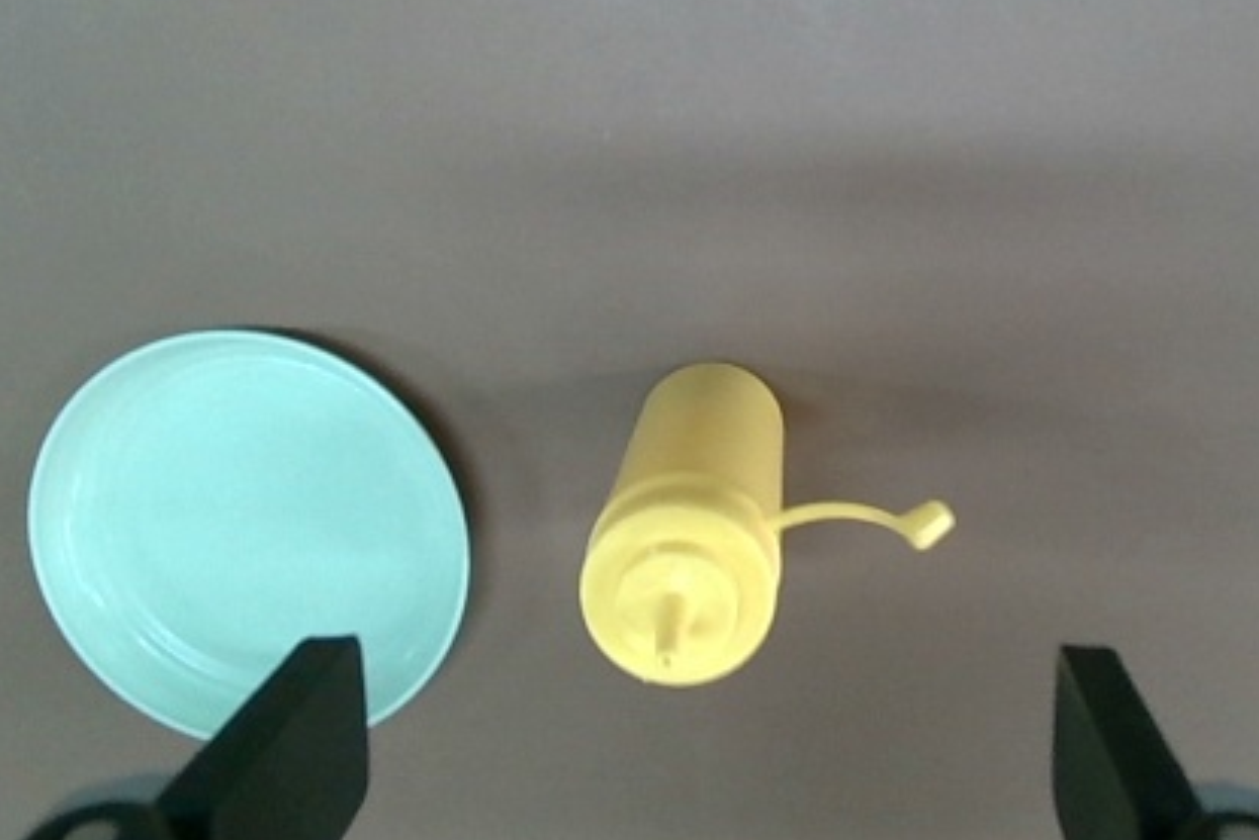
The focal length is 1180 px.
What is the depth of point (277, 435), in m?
0.527
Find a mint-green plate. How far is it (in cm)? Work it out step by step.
Location: (241, 498)
Edges: (30, 549), (462, 511)
Size in the image = √((462 - 30)² + (549 - 511)²) = 434 px
Actual size ≈ 19.6 cm
Depth = focal length · actual size / size in the image = 1180 · 19.6 / 434 = 53.3 cm
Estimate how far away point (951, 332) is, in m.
0.517
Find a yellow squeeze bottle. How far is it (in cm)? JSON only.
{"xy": [681, 568], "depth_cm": 35.6}
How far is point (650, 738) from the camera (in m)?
0.558
